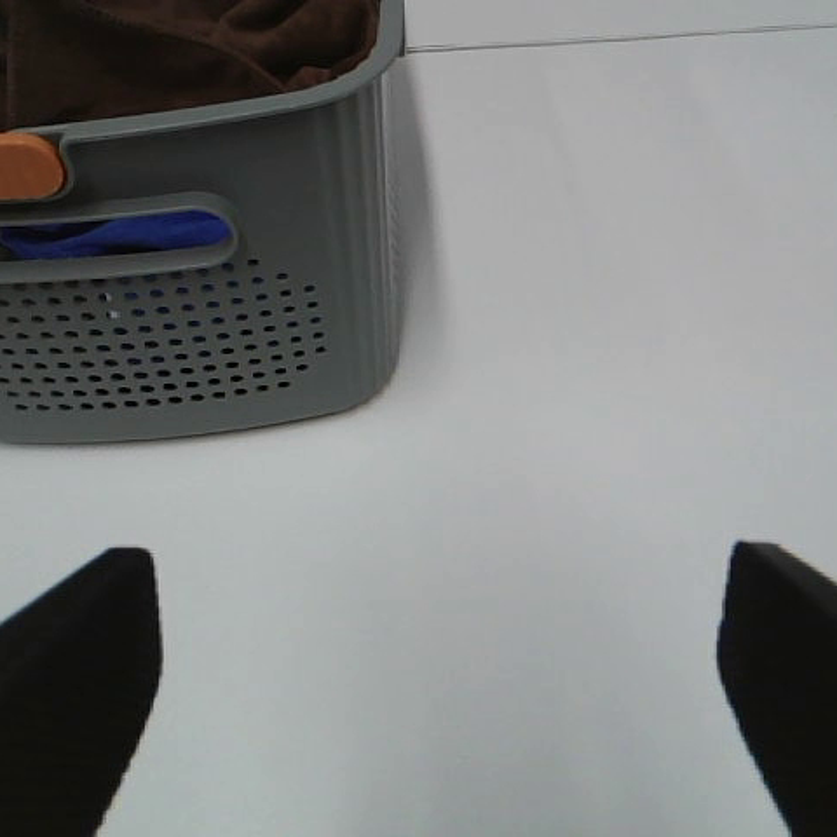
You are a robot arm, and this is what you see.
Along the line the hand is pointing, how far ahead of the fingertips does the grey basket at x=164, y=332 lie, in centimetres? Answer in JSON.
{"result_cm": 26}
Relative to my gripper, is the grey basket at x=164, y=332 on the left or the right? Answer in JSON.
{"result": "left"}
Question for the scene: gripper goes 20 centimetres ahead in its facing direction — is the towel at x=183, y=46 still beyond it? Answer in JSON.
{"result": true}
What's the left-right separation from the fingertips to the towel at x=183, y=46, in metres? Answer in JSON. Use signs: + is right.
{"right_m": -0.13}
